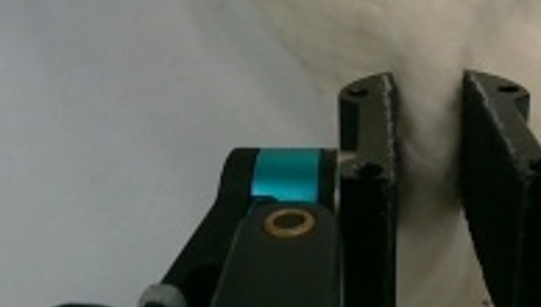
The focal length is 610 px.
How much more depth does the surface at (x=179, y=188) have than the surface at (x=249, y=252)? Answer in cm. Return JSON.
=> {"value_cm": 8.4}
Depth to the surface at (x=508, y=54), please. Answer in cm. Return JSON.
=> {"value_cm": 10.5}
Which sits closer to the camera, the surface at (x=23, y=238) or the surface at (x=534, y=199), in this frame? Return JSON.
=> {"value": "surface at (x=534, y=199)"}
